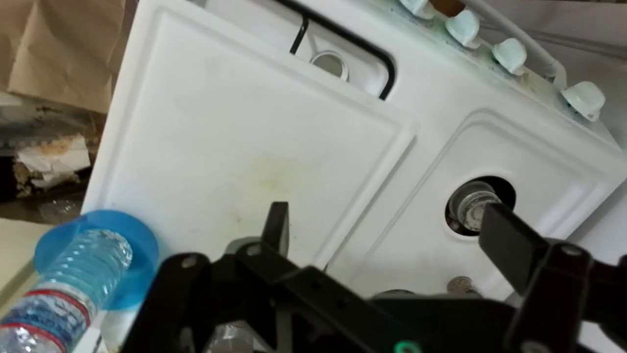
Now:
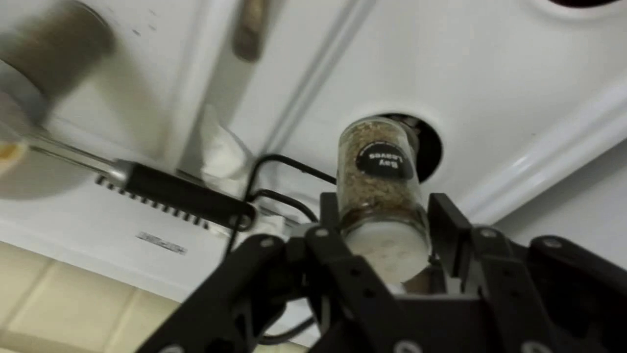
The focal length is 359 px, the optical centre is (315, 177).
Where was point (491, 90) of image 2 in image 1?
[443, 274]
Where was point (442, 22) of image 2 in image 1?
[412, 248]
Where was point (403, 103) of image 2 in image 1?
[397, 286]
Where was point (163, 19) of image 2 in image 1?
hidden
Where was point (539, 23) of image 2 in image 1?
[458, 244]
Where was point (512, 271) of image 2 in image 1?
on the gripper
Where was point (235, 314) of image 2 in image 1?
on the gripper
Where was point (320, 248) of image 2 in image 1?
on the gripper
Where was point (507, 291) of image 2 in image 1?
on the gripper
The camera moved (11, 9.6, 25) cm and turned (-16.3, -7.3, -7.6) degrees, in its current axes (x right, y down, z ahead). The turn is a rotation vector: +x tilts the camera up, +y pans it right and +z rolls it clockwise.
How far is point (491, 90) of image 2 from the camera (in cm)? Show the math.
Same point in image 1: (443, 274)
Lens distortion: small
Corrected for the turn = (443, 274) rotated by (16.3, 7.3, 7.6) degrees = (483, 191)
Disparity in y = 191 - 90 = 101 px
Pixels from centre = 191 - 177 = 14 px
Depth = (focal length * move down - pixels from centre * move ahead) / disparity = (359 * 9.6 - 14 * 25) / 101 = (3446.4 - 350) / 101 = 3096.4 / 101 = 30.7 cm
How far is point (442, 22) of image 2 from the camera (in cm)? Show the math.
Same point in image 1: (412, 248)
Lens distortion: small
Corrected for the turn = (412, 248) rotated by (16.3, 7.3, 7.6) degrees = (457, 161)
Disparity in y = 161 - 22 = 139 px
Pixels from centre = 161 - 177 = -16 px
Depth = (focal length * move down - pixels from centre * move ahead) / disparity = (359 * 9.6 - (-16) * 25) / 139 = (3446.4 - (-400)) / 139 = 3846.4 / 139 = 27.7 cm
